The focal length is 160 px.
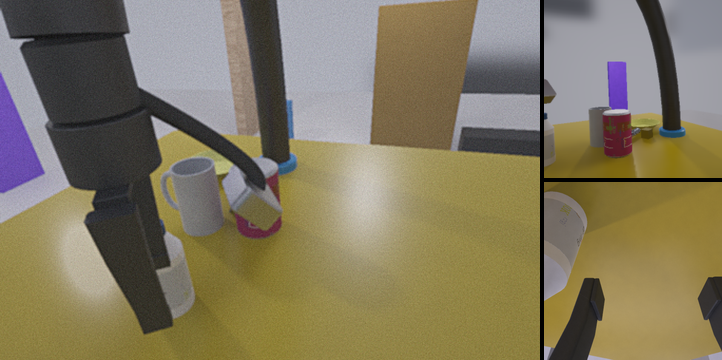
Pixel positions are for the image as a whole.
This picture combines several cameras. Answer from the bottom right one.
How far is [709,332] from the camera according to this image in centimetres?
41.0

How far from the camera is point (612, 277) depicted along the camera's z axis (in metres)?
0.25

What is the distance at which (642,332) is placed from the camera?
409 millimetres

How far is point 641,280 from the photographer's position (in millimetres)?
259

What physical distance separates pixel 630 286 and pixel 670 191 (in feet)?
0.52

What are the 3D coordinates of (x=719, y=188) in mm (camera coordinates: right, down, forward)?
(83, -79, 155)

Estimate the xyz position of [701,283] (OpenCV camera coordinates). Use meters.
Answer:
(0.110, 0.020, 0.263)

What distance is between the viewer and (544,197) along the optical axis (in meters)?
0.15

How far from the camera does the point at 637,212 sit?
0.17m

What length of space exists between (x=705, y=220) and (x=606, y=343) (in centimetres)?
42.1

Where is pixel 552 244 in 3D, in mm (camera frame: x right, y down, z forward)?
(-58, -19, 119)

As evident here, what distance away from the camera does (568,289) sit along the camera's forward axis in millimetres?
277

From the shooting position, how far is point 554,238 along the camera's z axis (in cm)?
12.3

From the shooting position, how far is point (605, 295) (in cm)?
29.0
